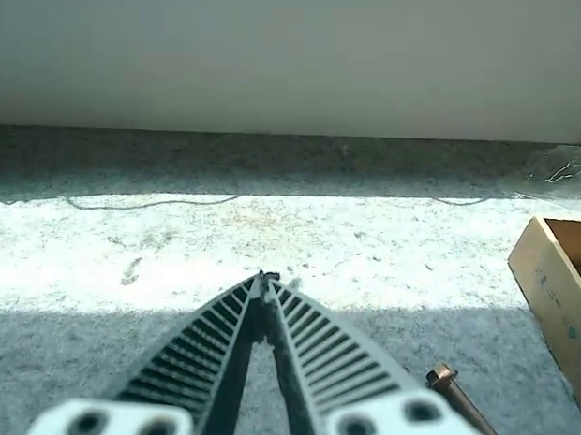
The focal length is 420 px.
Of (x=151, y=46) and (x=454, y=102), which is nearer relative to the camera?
(x=151, y=46)

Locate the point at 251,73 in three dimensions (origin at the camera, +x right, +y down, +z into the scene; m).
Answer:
(-0.041, -0.153, 0.450)

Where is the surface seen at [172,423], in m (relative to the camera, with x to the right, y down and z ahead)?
(-0.020, 0.035, 0.071)

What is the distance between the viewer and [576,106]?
1.666 feet

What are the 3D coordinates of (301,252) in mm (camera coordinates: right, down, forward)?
(9, 28, 345)

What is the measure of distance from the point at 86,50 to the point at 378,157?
32.2 cm

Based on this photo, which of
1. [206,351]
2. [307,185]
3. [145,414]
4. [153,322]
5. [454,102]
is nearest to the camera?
[145,414]

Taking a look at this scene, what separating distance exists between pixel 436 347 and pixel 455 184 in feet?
0.70

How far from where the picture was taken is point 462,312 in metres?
0.31

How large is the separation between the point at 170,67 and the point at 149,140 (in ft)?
0.26

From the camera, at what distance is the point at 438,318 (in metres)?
0.30

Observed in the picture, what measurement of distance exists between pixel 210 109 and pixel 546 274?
0.36 m

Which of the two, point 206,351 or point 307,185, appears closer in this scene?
point 206,351

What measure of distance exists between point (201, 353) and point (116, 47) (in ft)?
1.35

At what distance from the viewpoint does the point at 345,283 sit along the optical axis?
1.055 feet

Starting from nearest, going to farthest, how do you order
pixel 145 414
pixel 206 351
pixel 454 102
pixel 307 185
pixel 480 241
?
pixel 145 414 → pixel 206 351 → pixel 480 241 → pixel 307 185 → pixel 454 102

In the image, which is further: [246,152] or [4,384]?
[246,152]

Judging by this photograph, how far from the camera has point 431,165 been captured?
470mm

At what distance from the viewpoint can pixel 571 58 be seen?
46.8 cm

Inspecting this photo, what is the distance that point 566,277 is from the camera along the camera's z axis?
0.921ft

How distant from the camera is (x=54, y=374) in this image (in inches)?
9.71

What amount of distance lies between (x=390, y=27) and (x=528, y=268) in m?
0.27

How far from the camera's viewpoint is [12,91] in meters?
0.44
